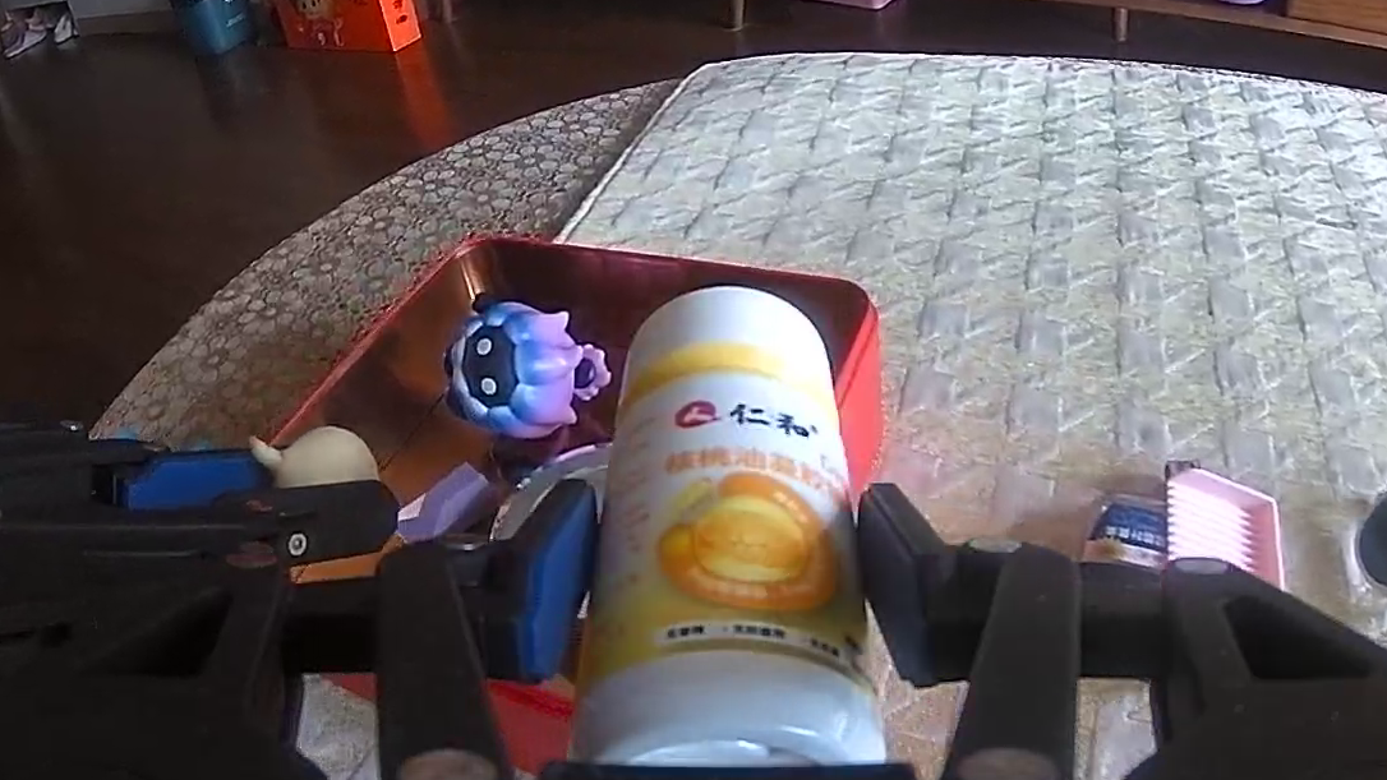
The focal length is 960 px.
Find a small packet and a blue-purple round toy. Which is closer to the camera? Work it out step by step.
Small packet: at (1125, 527), depth ≈ 28.3 cm
Blue-purple round toy: at (516, 370), depth ≈ 34.0 cm
Comparison: 28.3 < 34.0
Closer: small packet
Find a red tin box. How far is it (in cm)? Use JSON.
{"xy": [855, 349], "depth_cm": 30.5}
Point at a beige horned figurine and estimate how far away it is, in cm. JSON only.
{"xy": [331, 460], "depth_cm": 22.3}
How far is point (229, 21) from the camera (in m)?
2.498
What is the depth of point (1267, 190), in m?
0.447
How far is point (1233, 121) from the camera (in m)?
0.508
